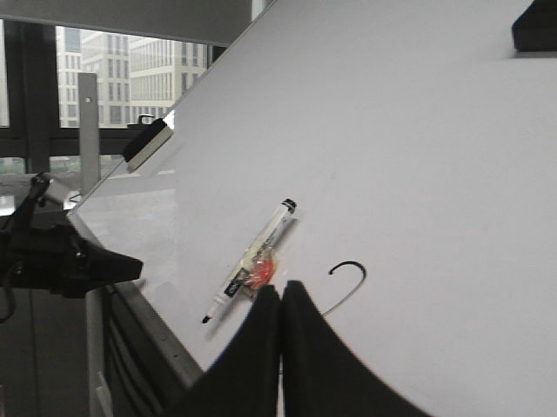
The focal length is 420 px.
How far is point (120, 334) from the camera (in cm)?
54.4
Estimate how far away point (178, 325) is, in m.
0.43
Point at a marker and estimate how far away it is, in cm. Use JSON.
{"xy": [271, 232], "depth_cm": 40.6}
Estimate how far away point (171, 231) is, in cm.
58.6
